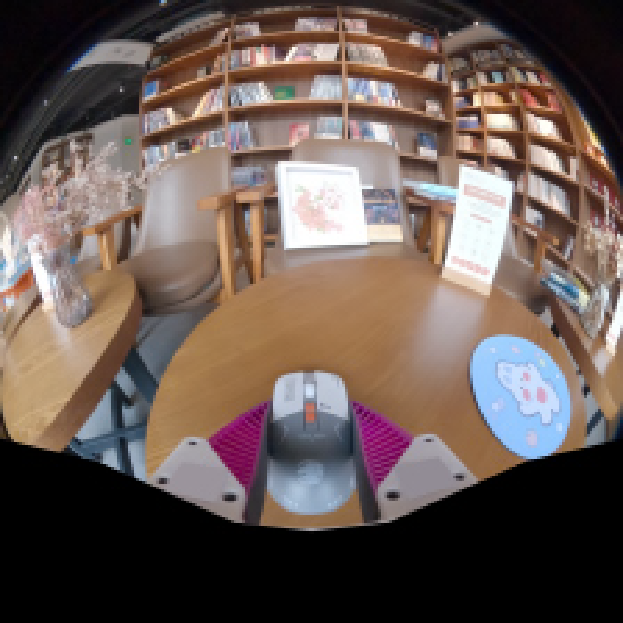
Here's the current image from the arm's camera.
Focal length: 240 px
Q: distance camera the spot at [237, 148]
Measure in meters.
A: 1.457 m
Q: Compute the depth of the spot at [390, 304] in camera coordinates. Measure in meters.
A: 0.336 m
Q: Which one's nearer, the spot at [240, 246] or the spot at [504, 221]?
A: the spot at [504, 221]
